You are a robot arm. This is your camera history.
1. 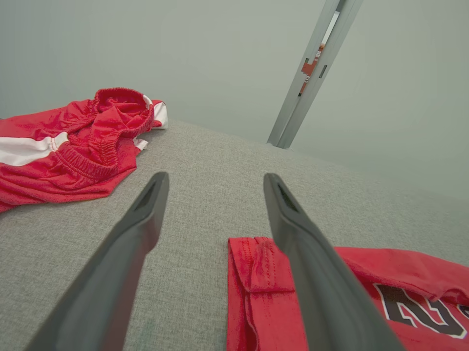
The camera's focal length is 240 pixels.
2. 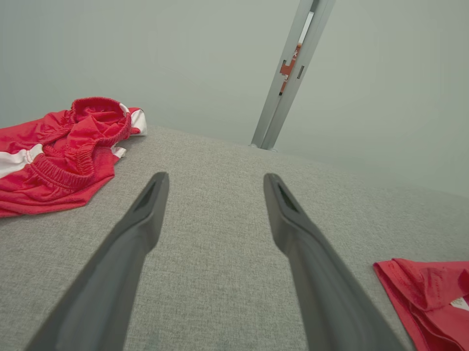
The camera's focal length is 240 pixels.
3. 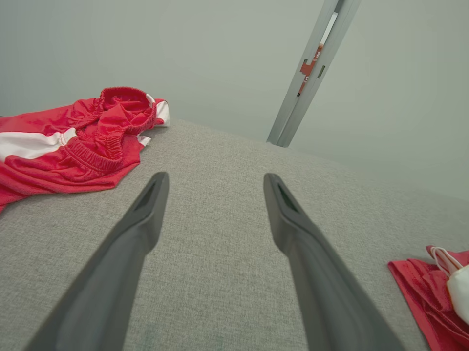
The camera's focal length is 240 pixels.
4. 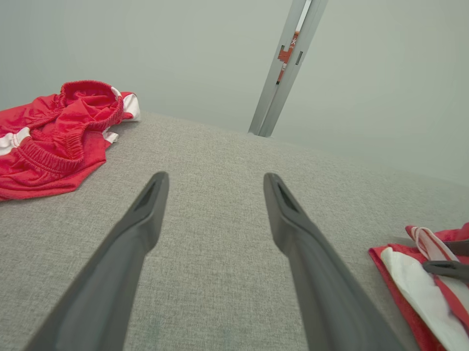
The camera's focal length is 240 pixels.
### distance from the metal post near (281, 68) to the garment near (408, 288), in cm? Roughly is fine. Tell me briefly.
Straight line: 59 cm.

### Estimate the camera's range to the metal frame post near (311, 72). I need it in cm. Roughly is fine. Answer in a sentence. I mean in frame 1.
It's roughly 65 cm from the lens.

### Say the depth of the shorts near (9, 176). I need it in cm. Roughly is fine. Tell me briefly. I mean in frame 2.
Estimated at 20 cm.

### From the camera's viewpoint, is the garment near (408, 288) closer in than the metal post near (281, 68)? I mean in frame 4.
Yes

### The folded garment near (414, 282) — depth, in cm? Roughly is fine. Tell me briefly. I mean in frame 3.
Maybe 25 cm.

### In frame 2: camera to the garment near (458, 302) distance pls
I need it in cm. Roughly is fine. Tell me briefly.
26 cm, roughly.

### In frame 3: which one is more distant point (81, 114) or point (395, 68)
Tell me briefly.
point (395, 68)

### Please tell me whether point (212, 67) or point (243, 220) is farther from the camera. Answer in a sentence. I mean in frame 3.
Point (212, 67) is farther.

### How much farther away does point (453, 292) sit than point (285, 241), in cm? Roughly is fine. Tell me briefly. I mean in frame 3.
14 cm behind.

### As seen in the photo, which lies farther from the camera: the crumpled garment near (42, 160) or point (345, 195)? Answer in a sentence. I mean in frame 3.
That would be point (345, 195).

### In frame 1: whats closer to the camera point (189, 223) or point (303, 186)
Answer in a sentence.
Point (189, 223) is nearer.

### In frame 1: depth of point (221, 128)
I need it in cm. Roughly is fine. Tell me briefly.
74 cm.

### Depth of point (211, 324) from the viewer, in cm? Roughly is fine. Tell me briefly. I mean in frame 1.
Roughly 17 cm from the viewpoint.

